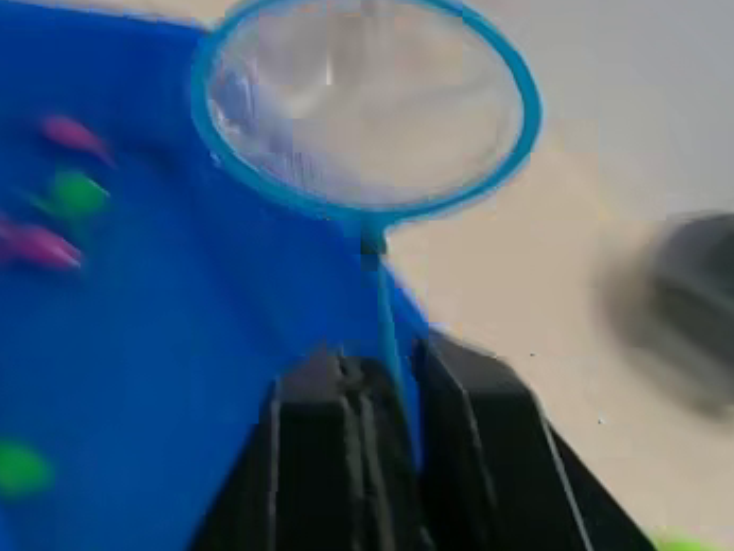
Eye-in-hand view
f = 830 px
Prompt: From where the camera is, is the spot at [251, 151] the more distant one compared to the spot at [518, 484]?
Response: Yep.

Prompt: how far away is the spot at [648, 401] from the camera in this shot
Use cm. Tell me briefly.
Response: It's roughly 52.2 cm from the lens.

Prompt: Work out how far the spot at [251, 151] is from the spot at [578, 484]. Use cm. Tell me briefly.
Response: roughly 12.1 cm

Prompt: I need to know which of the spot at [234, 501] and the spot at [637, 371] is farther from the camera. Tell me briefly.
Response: Looks like the spot at [637, 371].

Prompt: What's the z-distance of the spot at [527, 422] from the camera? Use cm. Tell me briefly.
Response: The depth is 7.1 cm.

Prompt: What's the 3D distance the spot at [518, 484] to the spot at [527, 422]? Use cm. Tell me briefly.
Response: It comes to 0.7 cm.

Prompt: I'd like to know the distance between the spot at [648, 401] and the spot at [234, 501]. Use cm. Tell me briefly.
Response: I get 49.7 cm.

